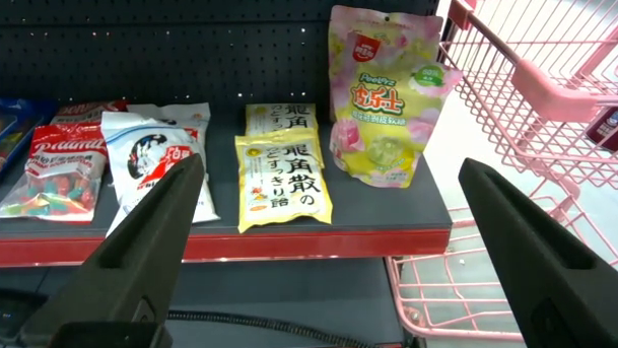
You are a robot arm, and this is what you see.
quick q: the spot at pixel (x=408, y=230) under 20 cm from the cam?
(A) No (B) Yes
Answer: (A) No
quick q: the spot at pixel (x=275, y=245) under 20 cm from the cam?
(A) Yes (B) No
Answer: (B) No
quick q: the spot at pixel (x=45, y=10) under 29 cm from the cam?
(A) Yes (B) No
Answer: (B) No
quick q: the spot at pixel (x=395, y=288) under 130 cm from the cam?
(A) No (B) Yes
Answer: (B) Yes
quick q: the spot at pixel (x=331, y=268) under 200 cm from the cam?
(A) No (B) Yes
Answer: (B) Yes
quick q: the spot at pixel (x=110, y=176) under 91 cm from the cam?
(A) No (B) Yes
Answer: (B) Yes
